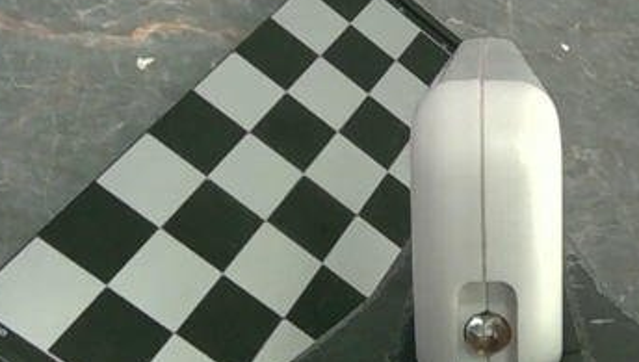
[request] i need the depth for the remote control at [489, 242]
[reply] approx. 3.3in
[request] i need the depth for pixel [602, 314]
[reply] approx. 3.9in
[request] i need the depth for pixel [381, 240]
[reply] approx. 17.1in
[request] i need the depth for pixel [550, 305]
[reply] approx. 3.4in
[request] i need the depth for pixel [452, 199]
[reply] approx. 3.3in
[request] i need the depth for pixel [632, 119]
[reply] approx. 24.0in
